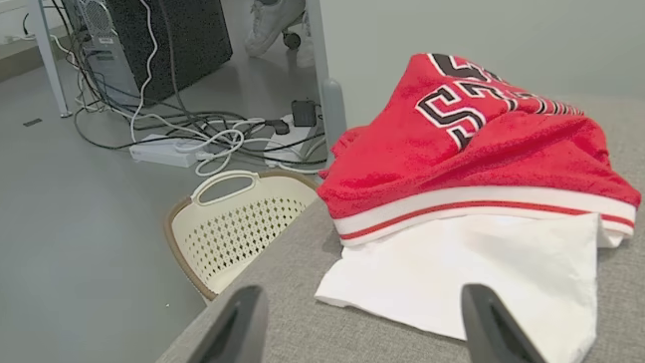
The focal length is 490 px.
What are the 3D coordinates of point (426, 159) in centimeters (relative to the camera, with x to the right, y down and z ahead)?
(5.7, -1.2, 26.9)

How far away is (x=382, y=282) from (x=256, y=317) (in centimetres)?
16.2

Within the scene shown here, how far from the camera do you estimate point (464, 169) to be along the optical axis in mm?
263

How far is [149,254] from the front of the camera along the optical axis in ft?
3.152

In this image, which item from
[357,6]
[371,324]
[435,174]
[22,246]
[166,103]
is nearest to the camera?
[371,324]

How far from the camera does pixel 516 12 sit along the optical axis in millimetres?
665

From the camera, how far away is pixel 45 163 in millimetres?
1364

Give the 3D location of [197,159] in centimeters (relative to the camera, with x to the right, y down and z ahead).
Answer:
(-29.6, -4.9, 123.3)

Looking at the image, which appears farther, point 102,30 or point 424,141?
point 102,30

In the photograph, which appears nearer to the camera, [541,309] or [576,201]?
[541,309]

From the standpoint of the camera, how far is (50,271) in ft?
3.188

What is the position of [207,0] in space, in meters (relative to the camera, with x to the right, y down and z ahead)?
(-0.357, -0.564, 1.663)

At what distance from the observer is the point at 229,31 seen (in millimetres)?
1907

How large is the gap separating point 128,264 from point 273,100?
716mm

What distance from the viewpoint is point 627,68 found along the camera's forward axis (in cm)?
62.1

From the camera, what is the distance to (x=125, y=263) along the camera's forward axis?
3.106 feet

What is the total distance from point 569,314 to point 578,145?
0.103 m

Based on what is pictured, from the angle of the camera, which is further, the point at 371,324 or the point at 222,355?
the point at 371,324

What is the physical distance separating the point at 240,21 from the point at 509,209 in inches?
70.46

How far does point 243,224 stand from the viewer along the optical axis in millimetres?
830

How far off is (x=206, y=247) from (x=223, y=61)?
3.798ft

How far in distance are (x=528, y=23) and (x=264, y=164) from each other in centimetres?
66.4

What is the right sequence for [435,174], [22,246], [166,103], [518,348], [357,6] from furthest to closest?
[166,103]
[22,246]
[357,6]
[435,174]
[518,348]
